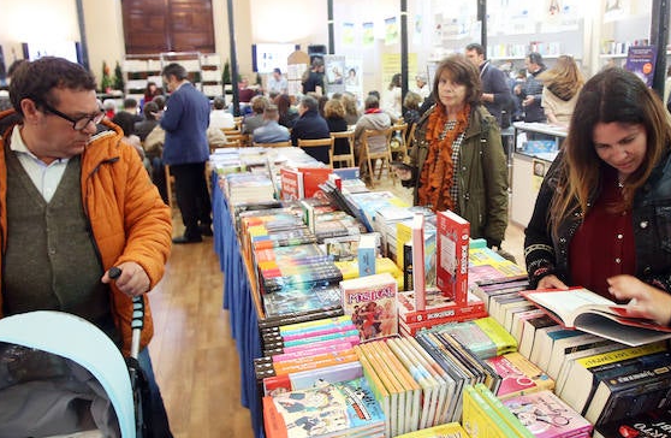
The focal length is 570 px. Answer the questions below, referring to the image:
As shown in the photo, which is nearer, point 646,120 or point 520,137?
point 646,120

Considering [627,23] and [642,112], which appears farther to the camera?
[627,23]

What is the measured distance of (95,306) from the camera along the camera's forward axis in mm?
2203

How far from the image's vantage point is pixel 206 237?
23.3 feet

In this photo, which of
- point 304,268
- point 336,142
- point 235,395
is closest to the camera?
point 304,268

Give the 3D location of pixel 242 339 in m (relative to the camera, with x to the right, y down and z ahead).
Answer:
(-0.53, 0.70, 3.39)

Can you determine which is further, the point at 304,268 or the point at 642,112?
the point at 304,268

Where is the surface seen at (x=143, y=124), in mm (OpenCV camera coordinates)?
(-2697, -1356, 8351)

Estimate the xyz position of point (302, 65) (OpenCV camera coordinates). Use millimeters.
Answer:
(-852, -4124, 15202)

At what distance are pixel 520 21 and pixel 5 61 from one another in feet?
45.5

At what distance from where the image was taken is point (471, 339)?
1686mm

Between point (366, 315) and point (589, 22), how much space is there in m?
12.1

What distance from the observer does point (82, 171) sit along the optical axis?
2101mm

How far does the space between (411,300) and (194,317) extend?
10.6 ft

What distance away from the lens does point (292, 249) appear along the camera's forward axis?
2729mm

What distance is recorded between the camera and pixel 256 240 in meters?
2.88

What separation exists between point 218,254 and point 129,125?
2.37 m

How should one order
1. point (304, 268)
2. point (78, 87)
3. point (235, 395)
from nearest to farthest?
point (78, 87), point (304, 268), point (235, 395)

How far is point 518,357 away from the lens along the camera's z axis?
1.62 metres

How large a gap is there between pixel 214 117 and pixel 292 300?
27.6 ft

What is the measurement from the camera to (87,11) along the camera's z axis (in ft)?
56.6

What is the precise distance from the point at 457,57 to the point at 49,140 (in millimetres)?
2060

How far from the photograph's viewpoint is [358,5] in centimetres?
1731
